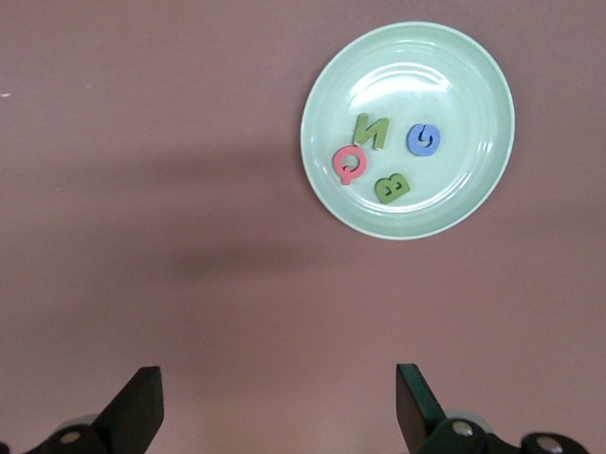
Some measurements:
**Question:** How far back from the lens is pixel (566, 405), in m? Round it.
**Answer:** The camera is 0.48 m from pixel (566, 405).

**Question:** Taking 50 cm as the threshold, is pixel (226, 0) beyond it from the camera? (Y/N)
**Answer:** N

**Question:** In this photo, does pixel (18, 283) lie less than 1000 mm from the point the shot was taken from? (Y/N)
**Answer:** Y

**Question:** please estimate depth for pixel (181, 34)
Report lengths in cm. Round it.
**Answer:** It's 36 cm away.

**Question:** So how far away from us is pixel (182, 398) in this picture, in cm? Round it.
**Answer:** Approximately 48 cm.

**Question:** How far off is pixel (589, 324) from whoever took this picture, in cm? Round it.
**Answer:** Pixel (589, 324) sits about 45 cm away.

